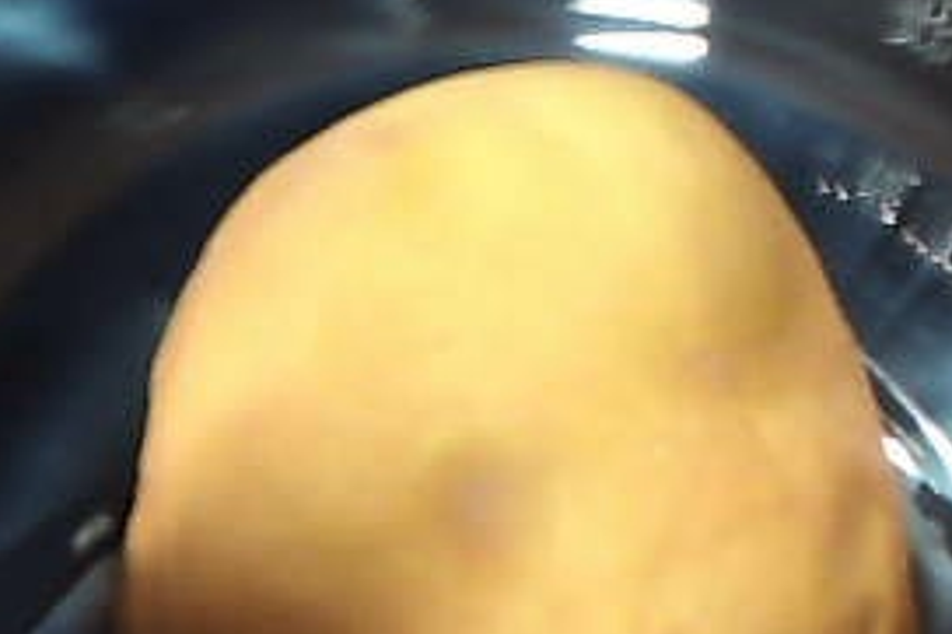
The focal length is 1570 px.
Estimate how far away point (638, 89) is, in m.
0.116
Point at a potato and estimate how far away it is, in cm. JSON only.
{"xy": [512, 618], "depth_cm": 9.2}
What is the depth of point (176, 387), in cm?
10.9
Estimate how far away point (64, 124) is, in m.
0.202
